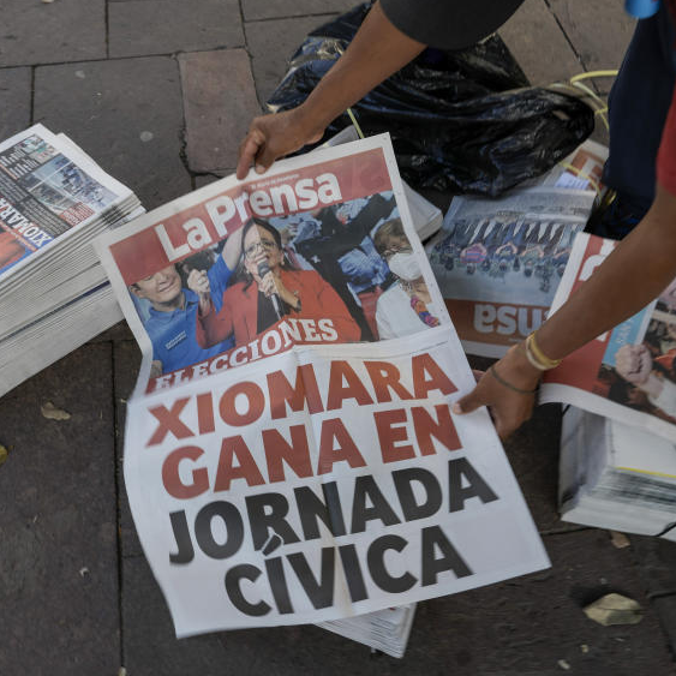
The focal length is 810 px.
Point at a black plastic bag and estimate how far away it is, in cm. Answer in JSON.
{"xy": [448, 112], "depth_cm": 110.7}
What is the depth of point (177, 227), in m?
1.024
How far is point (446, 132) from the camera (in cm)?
112.1
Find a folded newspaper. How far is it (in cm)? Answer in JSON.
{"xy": [306, 405], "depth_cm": 92.8}
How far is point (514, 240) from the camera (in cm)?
106.8
